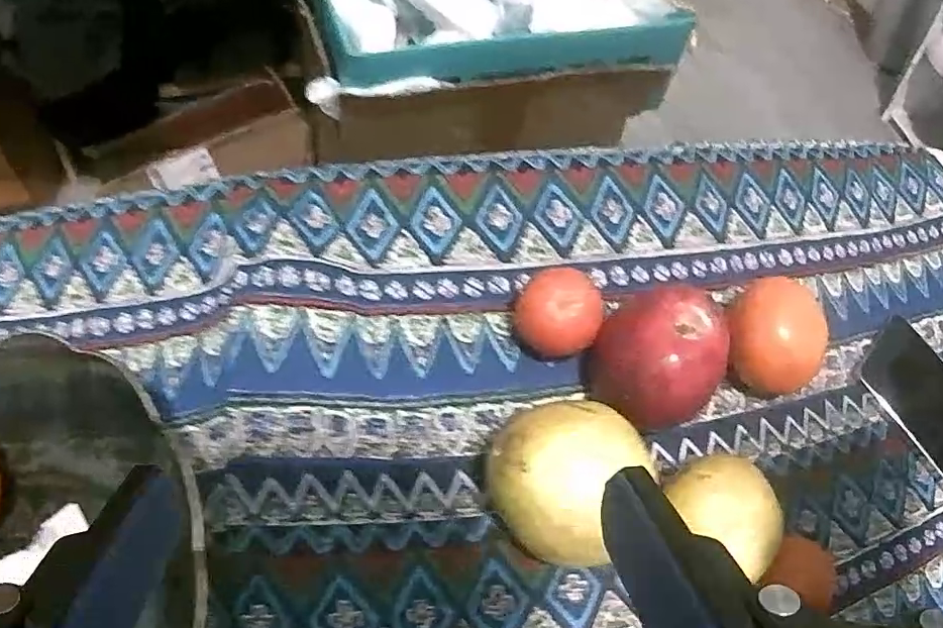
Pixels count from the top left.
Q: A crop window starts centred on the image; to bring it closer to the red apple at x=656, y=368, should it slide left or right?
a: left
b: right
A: b
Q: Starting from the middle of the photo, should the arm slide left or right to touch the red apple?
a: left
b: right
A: b
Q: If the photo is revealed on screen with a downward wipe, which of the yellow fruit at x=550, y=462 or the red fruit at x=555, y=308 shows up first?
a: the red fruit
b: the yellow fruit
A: a
